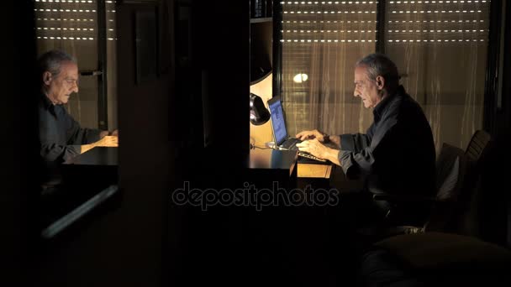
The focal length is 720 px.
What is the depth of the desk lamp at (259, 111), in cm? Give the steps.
Edge pixels: (255, 94), (256, 125)
Real size ≈ 19.4 cm
Size in pixels = √((256 − 255)² + (125 − 94)²) = 31 px
Depth = focal length × real size / size in pixels = 720 × 19.4 / 31 = 450.6 cm
